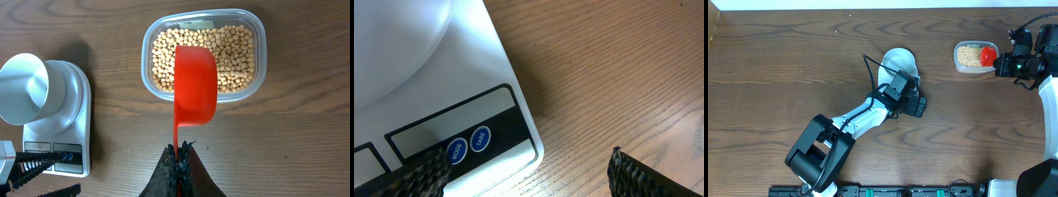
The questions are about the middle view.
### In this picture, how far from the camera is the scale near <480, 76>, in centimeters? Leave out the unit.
10.0

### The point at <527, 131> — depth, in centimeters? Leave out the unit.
11.3

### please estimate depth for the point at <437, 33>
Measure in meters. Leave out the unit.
0.085

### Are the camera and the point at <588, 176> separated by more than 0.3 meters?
no

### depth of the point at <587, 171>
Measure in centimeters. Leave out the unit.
15.0

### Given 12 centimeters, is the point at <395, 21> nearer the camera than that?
yes

